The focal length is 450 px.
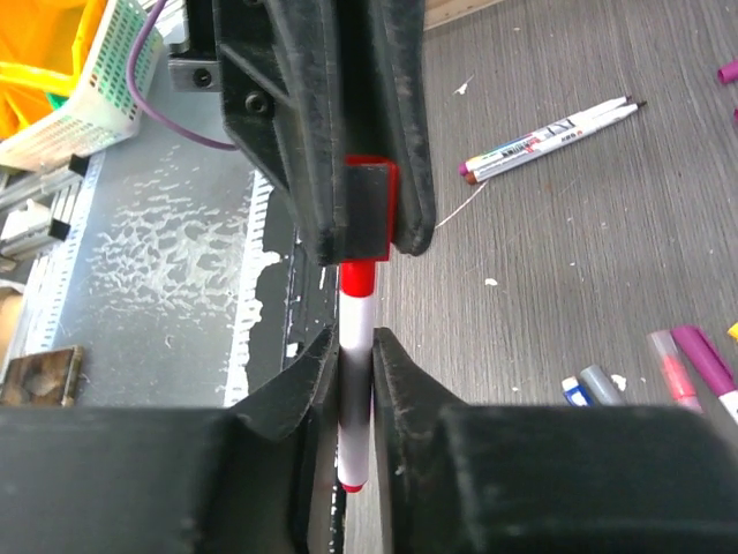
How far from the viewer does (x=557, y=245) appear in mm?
322

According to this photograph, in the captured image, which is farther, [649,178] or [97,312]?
[97,312]

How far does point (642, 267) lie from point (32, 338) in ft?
2.44

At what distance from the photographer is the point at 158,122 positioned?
0.66 m

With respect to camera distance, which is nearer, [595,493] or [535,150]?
[595,493]

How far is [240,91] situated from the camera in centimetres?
13.9

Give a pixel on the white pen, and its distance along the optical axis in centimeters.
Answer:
[355,403], 12.7 centimeters

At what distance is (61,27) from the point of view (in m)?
0.69

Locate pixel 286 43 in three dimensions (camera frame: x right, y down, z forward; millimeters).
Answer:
(-16, -50, 95)

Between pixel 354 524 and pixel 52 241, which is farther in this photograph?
pixel 52 241

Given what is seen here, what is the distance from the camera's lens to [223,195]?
52.8 centimetres

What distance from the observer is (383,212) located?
0.10 m

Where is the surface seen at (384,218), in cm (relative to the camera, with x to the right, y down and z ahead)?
(0.5, -1.4, 10.2)

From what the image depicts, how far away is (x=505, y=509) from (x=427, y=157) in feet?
0.27

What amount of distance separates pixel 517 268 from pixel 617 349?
0.281 feet

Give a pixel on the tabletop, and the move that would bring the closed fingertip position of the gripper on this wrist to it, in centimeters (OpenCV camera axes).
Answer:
[554, 266], offset (13.7, -2.9, 17.0)

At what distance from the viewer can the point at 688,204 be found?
28.9cm

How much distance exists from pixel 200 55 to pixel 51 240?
2.248ft

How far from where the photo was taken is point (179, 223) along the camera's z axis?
0.55 m
